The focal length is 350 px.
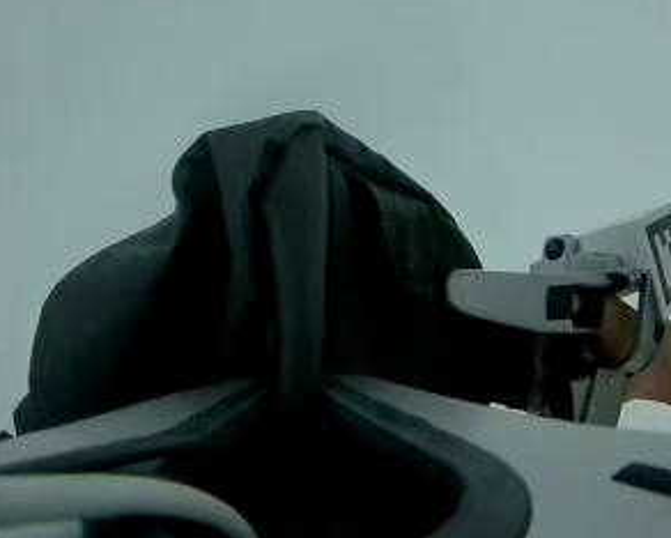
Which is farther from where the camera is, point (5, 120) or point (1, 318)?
point (1, 318)

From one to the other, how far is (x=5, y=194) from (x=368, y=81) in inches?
32.92

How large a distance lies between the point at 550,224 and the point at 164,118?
85.2cm

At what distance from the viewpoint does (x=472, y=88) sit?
0.651 metres

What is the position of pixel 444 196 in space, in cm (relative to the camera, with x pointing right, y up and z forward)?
(22.3, 14.1, 68.4)

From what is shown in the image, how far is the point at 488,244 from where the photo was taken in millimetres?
715

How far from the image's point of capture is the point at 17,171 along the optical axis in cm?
54.9

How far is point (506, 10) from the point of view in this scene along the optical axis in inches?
24.64

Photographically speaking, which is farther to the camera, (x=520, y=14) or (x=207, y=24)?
(x=520, y=14)

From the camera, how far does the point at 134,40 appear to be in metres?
0.533

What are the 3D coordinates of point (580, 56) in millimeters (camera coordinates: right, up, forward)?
(614, 481, 666)

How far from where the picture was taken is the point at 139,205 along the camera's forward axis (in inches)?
24.13

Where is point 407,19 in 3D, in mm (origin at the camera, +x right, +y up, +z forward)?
(166, 507, 605)

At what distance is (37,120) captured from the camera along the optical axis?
53.3 cm

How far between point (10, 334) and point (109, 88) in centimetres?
63.8

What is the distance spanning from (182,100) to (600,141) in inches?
37.58

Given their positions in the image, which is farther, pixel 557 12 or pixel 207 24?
pixel 557 12

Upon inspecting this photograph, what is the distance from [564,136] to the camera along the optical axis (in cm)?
69.6

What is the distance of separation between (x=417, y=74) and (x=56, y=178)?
31.17 inches

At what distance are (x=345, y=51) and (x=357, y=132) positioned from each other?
168mm

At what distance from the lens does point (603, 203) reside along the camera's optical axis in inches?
28.95
